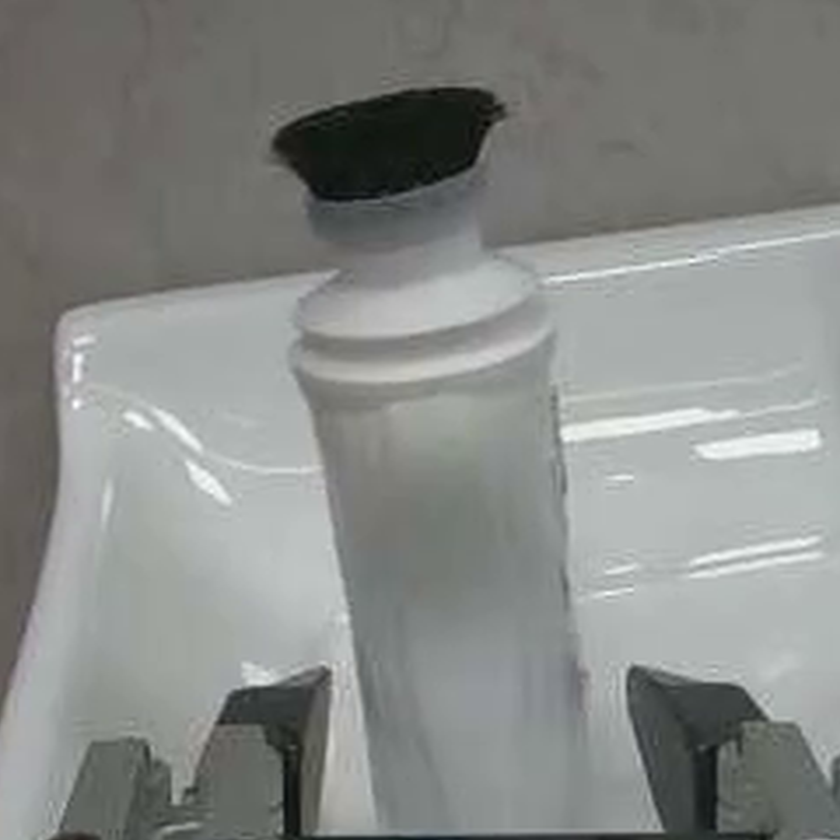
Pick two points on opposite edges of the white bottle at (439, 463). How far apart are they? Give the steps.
Real span ≈ 3.5 cm
Edge pixels: (325, 473), (562, 453)
Apparent span = √((562 − 325)² + (473 − 453)²) = 238 px
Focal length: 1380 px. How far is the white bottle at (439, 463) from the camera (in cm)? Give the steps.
Distance from the camera = focal length × real span / apparent span = 1380 × 3.5 / 238 = 20.3 cm
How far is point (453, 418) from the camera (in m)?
0.191
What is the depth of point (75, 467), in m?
0.349
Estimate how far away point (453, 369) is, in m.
0.189
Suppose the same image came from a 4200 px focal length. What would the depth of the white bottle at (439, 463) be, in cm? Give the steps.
Distance from the camera = focal length × real span / apparent span = 4200 × 3.5 / 238 = 61.8 cm
